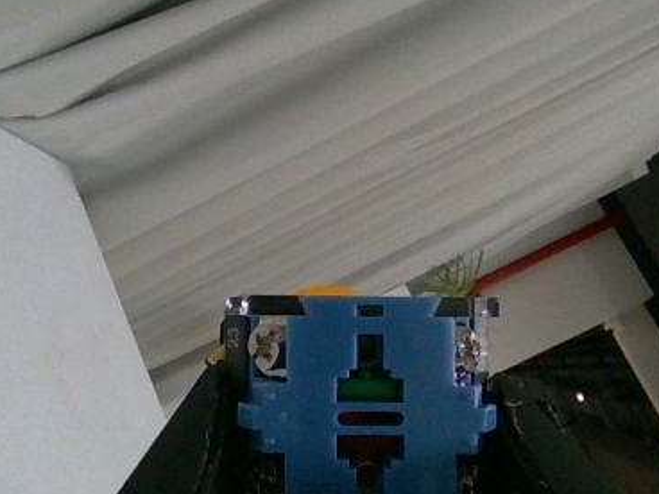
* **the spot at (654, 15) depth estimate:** 1191 mm.
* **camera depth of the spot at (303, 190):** 1235 mm.
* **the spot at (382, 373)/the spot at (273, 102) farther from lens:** The spot at (273, 102).
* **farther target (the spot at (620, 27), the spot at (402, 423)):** The spot at (620, 27).
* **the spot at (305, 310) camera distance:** 88 mm.
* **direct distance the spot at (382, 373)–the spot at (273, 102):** 923 mm.
